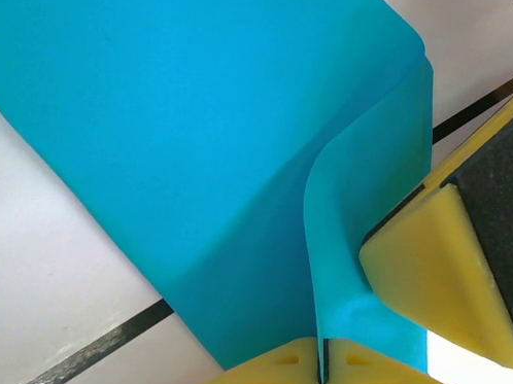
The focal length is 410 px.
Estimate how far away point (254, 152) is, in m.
0.098
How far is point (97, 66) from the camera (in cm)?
9.0
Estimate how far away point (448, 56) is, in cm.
12.3
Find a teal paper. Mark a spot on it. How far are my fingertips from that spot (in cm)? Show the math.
Where the fingertips would meet: pixel (323, 359), depth ≈ 9.4 cm
Teal paper: pixel (182, 90), depth ≈ 9.5 cm
Ahead = object depth - fingertip depth = 9.5 - 9.4 = 0.1 cm
Right of the fingertips ≈ -3.3 cm
Down from the fingertips ≈ -6.3 cm
Total distance = √(ahead² + right² + down²) = √(0.1² + (-3.3)² + (-6.3)²) = 7.1 cm
